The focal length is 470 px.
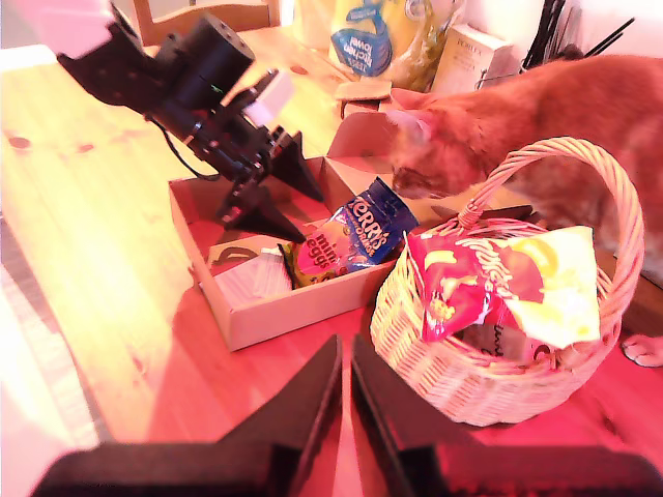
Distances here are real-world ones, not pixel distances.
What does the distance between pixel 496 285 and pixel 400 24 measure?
1.913ft

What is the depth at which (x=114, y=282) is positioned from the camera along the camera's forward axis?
0.497m

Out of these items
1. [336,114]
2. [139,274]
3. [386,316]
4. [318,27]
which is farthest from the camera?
[318,27]

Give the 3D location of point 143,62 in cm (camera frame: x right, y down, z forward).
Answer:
(-16.7, -16.1, 40.3)

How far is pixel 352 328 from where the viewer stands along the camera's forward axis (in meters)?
0.510

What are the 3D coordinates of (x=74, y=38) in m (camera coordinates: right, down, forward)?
(-0.207, -0.167, 0.368)

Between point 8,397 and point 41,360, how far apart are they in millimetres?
39

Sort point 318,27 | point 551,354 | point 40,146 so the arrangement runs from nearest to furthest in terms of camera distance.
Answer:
point 551,354, point 40,146, point 318,27

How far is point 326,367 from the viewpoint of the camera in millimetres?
108

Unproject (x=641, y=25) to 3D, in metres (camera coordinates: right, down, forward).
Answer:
(0.415, -0.310, 0.640)

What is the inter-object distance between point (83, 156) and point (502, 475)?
0.682 meters

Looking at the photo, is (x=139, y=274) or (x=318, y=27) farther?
(x=318, y=27)

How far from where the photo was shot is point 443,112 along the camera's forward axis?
18.10 inches

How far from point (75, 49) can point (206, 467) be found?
16.39 inches

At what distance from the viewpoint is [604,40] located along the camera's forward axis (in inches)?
26.79

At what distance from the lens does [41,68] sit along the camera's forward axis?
73.7cm

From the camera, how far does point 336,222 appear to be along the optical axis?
531mm

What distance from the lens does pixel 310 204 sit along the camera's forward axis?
0.631 metres

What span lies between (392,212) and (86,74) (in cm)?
30.9

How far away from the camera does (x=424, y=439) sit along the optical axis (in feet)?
0.260

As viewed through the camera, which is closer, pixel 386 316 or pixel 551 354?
pixel 551 354

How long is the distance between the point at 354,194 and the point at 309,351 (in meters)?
0.198
